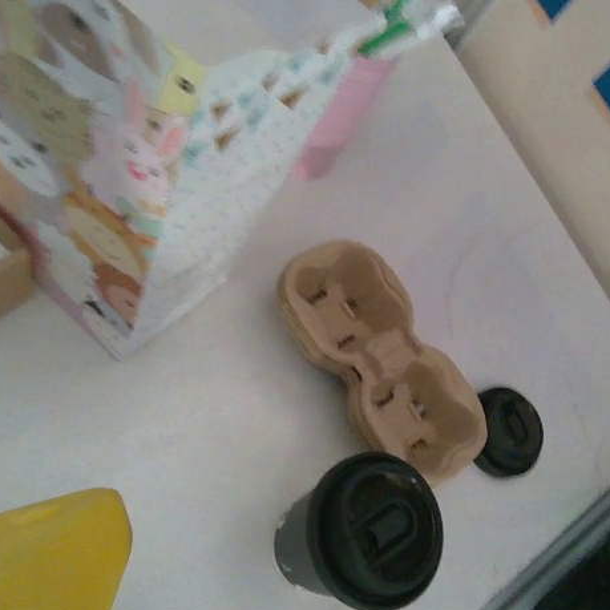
Input: Do you know how far the fingertips are from the lid at (516, 435), in meters?
Output: It's 0.434 m.
